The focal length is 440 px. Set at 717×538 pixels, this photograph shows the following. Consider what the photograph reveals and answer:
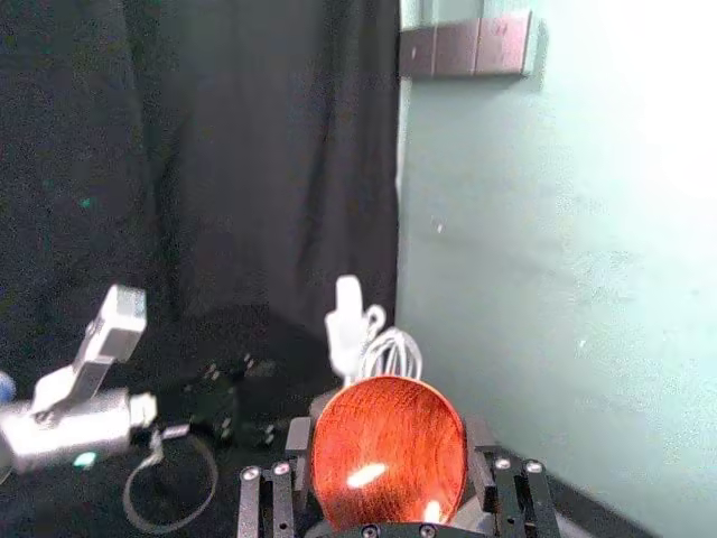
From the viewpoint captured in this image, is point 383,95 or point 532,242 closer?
point 532,242

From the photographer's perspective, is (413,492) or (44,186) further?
(44,186)

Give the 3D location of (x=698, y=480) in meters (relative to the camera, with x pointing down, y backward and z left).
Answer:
(0.323, -0.674, -0.524)

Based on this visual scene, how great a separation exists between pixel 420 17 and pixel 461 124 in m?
0.224

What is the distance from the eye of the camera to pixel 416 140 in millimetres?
921

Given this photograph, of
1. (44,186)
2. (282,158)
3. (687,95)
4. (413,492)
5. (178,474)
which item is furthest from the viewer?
(282,158)

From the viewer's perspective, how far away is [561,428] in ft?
2.683

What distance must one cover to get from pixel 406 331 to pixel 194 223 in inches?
20.91

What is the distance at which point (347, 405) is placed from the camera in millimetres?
164

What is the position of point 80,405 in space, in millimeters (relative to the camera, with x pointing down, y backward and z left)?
(115, -372, 236)

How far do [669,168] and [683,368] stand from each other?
0.298 metres

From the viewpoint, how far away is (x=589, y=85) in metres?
0.670

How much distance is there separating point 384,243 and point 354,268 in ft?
0.292

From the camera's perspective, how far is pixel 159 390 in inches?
17.11

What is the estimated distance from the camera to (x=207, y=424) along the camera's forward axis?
419mm

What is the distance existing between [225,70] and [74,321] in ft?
1.634

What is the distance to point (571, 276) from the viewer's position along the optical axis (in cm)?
75.0

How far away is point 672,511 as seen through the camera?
711 millimetres

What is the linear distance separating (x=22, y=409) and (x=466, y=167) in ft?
2.487

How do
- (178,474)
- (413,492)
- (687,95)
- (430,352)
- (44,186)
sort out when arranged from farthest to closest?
(430,352), (44,186), (687,95), (178,474), (413,492)

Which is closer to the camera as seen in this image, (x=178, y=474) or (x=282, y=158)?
(x=178, y=474)

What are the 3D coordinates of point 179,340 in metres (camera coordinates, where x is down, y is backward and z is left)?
(0.125, -0.789, 0.319)

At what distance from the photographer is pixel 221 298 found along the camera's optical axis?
89.8cm
